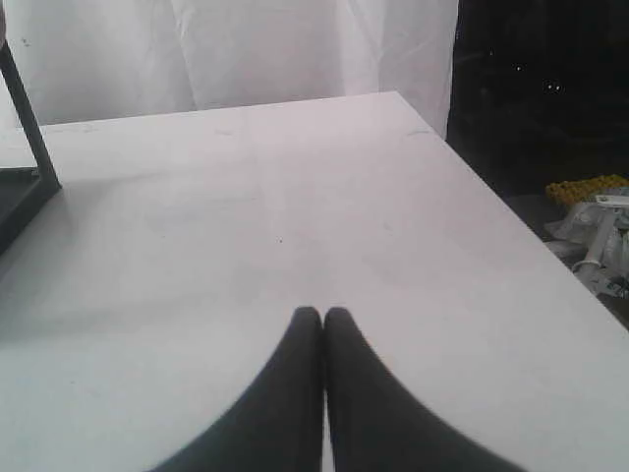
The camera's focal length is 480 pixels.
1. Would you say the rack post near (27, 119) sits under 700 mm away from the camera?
Yes
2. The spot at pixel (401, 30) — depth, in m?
About 0.767 m
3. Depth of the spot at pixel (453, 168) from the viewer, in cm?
About 54.4 cm
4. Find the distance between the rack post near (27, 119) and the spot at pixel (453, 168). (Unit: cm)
About 44.2 cm
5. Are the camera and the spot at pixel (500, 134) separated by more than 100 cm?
Yes
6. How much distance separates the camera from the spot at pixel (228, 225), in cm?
About 44.4 cm
